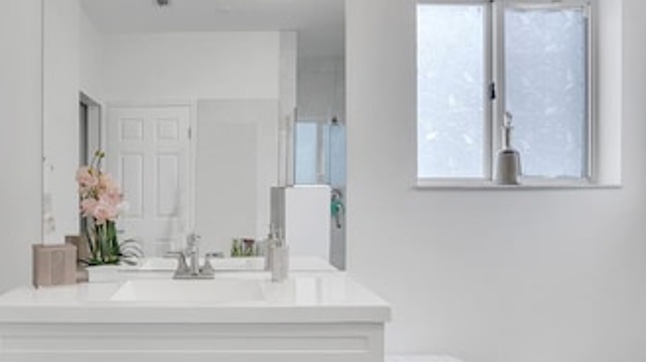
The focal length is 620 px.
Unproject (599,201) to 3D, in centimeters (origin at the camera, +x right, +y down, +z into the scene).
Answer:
(100, 8, 250)

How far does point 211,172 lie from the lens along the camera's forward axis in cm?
218

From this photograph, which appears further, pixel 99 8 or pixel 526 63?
pixel 526 63

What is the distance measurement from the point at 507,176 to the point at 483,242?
0.89ft

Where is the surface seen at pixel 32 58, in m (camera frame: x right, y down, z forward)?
(-1.06, -0.45, 2.12)

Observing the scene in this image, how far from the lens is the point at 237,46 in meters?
2.20

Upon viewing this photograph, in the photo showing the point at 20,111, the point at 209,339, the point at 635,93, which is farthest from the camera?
the point at 635,93

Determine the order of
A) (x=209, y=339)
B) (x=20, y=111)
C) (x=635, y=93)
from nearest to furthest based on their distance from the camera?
(x=209, y=339) → (x=20, y=111) → (x=635, y=93)

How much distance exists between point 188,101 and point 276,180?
43 centimetres

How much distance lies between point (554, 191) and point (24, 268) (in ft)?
6.51

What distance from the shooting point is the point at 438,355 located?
7.81ft

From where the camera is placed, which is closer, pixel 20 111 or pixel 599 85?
pixel 20 111

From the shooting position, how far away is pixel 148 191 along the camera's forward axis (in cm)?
215

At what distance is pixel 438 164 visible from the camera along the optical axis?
2560 mm

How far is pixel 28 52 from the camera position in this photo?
2115mm

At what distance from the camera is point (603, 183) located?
8.46 ft

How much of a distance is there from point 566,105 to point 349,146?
3.03 ft

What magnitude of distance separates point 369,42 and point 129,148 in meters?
0.96

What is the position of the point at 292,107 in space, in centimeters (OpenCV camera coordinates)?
(-12, -27, 223)

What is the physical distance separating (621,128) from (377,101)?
0.92 meters

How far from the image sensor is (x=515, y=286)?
2.45m

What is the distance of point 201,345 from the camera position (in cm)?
164
